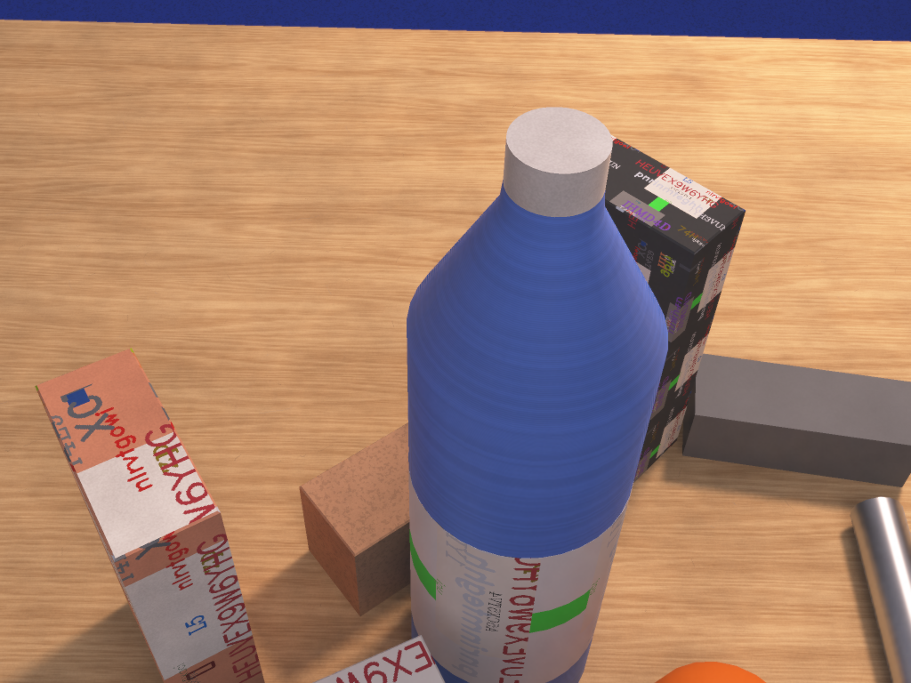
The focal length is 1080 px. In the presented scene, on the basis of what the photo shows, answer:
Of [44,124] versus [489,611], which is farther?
[44,124]

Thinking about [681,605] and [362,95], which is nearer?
[681,605]

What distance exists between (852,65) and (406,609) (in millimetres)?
595

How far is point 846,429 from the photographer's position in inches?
22.89

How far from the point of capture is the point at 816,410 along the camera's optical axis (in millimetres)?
589

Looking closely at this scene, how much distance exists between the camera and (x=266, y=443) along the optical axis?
2.012ft

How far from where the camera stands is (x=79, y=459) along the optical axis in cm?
39.2

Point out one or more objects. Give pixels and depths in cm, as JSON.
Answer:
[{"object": "block", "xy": [800, 420], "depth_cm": 58.5}]

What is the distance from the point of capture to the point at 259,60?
85.8 cm

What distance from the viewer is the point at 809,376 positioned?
23.83 inches

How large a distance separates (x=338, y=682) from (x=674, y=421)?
0.25 meters

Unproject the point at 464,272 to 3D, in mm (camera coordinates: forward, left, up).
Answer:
(333, -3, 21)

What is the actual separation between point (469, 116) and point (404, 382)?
26.3cm

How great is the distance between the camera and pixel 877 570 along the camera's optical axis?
54.5cm

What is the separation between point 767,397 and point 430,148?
32.2cm

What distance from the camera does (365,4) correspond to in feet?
8.35

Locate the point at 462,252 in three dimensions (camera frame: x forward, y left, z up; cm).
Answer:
(33.8, -0.2, 2.8)

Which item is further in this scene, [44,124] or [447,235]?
[44,124]
